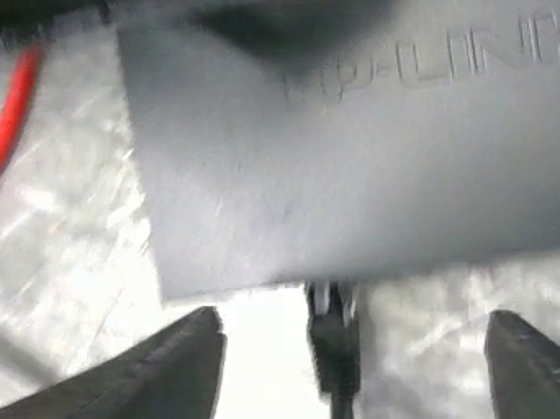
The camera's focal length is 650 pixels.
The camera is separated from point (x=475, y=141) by 146 millimetres.
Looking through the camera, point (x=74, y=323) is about 218 millimetres away.
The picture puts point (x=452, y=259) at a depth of 149 millimetres.
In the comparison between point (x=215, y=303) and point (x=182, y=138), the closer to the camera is point (x=182, y=138).
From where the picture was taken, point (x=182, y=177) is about 173 millimetres away.
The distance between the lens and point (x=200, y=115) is 170 millimetres.
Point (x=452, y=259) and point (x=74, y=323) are 130 millimetres apart.
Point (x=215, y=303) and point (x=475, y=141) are 95 millimetres apart.
